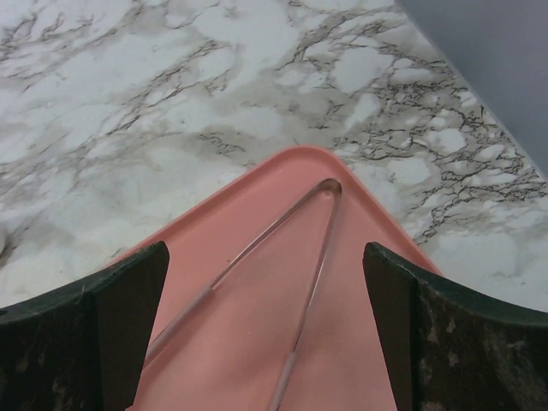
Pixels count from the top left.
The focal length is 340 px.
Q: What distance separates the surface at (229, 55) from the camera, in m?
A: 0.298
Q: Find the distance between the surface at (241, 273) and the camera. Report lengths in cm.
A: 23.4
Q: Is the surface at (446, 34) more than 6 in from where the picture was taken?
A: yes
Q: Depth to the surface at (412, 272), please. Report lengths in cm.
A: 10.1
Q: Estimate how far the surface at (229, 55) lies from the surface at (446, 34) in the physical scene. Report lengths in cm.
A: 20.5
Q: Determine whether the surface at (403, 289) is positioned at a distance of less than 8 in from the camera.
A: yes
